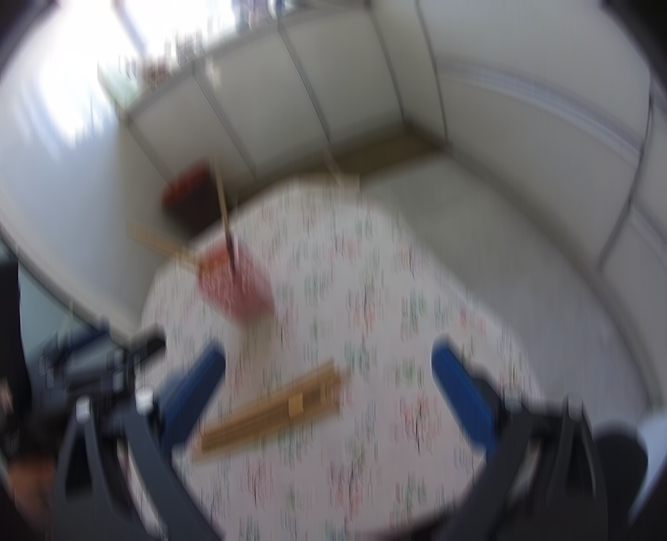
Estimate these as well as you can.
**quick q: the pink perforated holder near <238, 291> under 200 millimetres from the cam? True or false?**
False

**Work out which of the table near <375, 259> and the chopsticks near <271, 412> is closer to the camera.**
The chopsticks

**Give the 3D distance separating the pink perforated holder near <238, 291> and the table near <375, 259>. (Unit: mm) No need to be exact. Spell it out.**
Two hundred one millimetres

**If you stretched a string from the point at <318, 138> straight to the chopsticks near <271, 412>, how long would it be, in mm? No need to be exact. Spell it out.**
One thousand one hundred eighty-seven millimetres

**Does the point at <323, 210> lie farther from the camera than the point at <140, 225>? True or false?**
False

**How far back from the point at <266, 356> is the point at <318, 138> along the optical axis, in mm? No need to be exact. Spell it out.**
Seven hundred eighty-eight millimetres

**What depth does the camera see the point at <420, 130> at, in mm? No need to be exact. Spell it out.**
One thousand eighty millimetres

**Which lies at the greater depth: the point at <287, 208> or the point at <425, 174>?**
The point at <425, 174>

